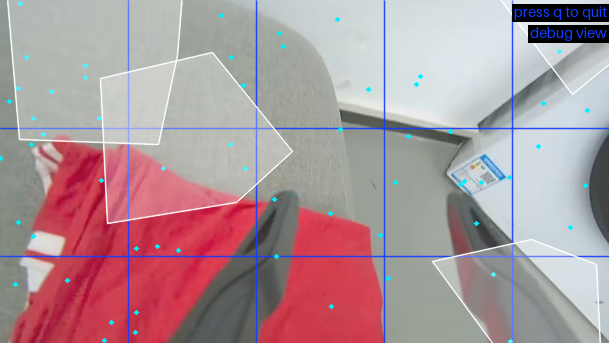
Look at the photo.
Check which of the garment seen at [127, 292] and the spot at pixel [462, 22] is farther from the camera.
the spot at pixel [462, 22]
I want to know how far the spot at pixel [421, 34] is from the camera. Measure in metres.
0.585 m
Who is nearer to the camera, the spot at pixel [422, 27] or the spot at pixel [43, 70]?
the spot at pixel [43, 70]
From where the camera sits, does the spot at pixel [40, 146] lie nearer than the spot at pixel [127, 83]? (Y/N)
Y
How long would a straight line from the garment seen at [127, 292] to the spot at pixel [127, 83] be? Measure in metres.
0.158 m
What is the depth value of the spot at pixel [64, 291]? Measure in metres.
0.182 m
